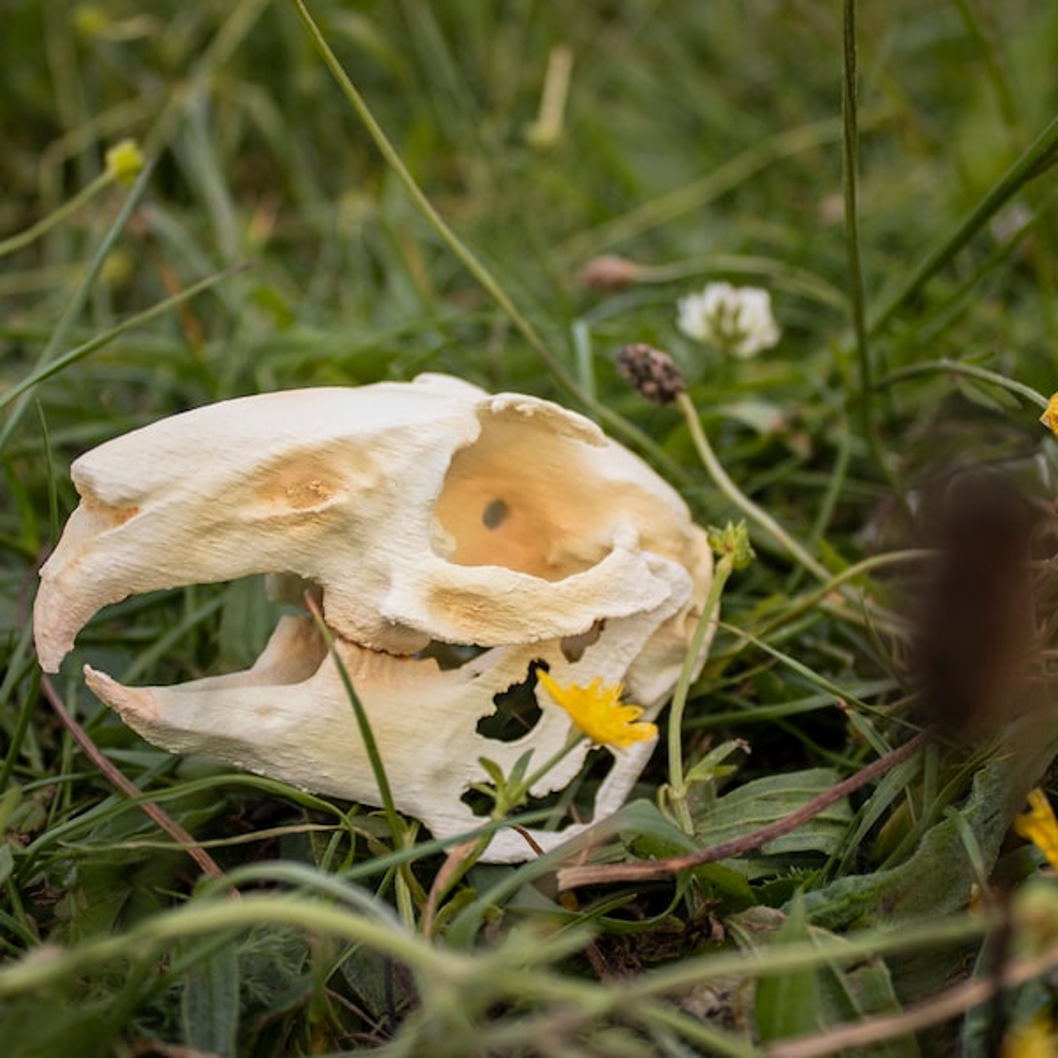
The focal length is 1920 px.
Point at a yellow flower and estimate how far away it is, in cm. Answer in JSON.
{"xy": [600, 711], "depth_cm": 22.1}
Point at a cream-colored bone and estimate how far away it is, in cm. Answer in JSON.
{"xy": [388, 582], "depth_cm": 23.3}
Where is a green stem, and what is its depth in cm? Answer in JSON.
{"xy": [683, 699], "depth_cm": 24.6}
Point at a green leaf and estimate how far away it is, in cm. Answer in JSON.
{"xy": [780, 806], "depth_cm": 25.1}
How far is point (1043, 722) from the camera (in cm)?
23.5
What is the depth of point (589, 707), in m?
0.22
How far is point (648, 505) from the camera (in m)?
0.26
